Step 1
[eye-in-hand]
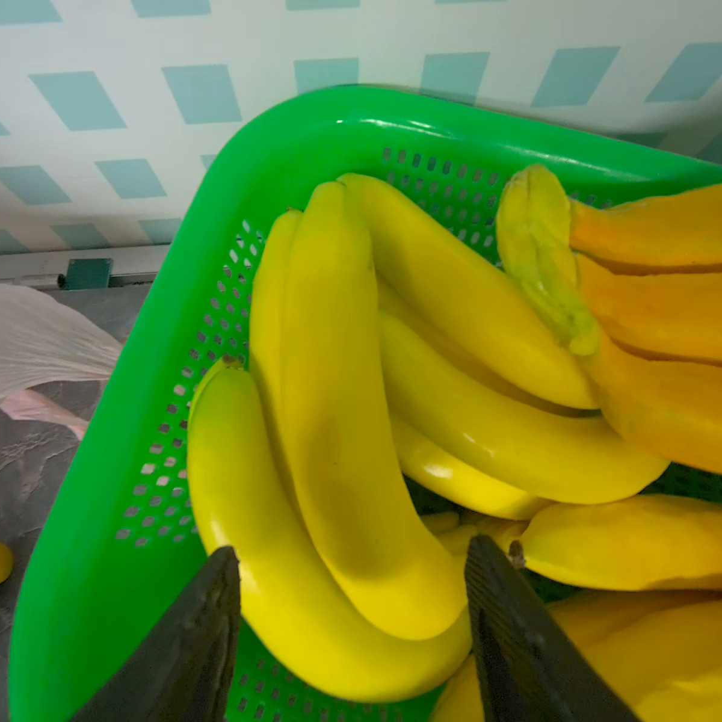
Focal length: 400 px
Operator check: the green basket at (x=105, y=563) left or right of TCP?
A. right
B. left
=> B
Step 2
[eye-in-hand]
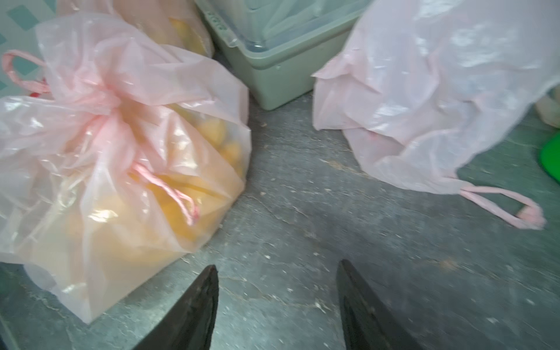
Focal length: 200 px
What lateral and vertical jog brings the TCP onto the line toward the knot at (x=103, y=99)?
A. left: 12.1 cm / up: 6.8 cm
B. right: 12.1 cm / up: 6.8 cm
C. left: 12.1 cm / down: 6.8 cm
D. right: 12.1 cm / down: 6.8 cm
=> A
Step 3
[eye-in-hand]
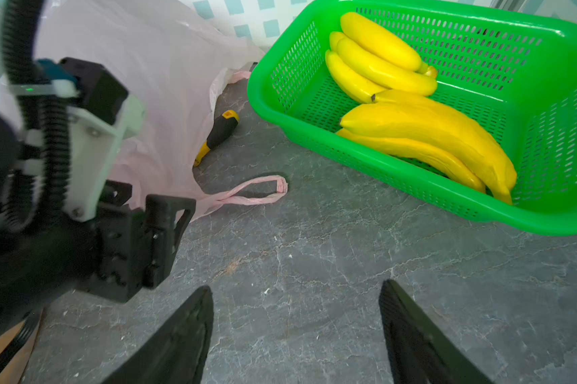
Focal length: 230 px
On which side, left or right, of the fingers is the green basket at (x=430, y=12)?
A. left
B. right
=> B
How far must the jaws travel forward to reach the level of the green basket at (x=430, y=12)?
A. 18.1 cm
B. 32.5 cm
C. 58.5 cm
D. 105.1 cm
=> B
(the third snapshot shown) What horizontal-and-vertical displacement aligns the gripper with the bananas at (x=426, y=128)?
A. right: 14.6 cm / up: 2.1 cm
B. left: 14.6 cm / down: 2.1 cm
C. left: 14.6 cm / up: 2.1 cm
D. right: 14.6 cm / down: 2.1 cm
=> A
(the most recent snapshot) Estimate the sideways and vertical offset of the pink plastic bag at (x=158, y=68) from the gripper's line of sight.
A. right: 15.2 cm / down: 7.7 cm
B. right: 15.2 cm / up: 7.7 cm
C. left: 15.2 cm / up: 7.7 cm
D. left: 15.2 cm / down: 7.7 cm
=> C
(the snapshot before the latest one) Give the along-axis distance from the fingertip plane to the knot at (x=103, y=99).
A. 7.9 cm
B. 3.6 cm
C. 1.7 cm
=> A
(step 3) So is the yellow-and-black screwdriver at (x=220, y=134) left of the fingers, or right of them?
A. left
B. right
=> A
